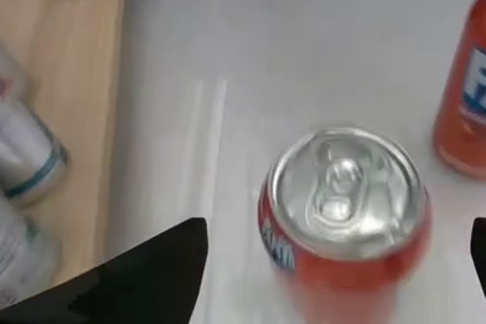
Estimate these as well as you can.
Robot, is the orange can at (345, 232) under 40 millimeters from your finger tips?
a) No b) Yes
-> b
